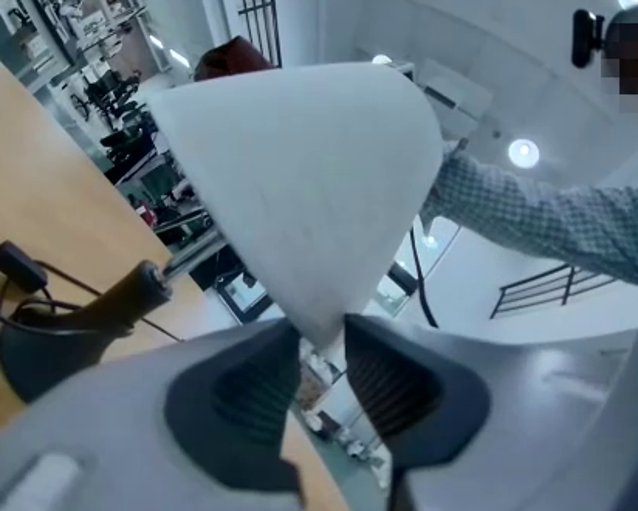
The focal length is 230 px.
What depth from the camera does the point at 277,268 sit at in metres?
0.10

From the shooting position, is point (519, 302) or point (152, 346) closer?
point (152, 346)

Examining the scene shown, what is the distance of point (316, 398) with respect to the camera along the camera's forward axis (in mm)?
3047

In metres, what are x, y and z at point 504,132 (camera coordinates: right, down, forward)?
(3.103, -1.860, 2.895)

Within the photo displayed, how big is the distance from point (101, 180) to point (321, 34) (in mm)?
4771

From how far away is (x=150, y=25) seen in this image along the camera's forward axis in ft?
7.90

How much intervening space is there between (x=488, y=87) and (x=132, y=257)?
4541mm

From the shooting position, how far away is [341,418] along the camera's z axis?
9.934 feet

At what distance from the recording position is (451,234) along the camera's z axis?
396.0 centimetres

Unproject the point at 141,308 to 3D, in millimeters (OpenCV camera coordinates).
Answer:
(-112, 39, 130)

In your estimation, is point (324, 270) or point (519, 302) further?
point (519, 302)

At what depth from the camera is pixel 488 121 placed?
9.697ft

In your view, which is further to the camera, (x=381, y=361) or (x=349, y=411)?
(x=349, y=411)

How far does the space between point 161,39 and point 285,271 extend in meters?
5.59

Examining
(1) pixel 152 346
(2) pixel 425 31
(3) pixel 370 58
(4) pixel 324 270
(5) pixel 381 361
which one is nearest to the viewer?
(5) pixel 381 361

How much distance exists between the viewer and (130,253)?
0.38 metres

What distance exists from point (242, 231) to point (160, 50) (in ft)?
18.88

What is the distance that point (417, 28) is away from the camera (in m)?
2.52

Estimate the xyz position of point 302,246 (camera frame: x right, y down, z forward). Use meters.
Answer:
(-0.007, -0.004, 0.103)

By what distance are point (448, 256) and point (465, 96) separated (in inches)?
104.73

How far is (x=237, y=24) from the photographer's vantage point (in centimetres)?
207.3

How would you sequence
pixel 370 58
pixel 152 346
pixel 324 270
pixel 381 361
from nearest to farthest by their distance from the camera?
pixel 381 361
pixel 324 270
pixel 152 346
pixel 370 58

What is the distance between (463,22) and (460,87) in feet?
3.41
